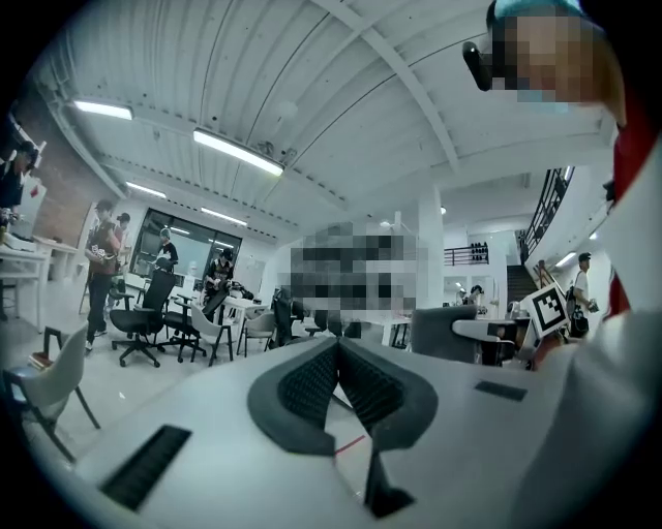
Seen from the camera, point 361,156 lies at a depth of 5.9 ft.
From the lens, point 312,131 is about 5.0 ft away.
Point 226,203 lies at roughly 10.4 ft from the camera.
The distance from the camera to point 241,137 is 5.2 ft.
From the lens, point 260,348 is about 7.9 ft away.
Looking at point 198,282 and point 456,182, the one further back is point 198,282.
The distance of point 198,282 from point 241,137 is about 14.8 ft.
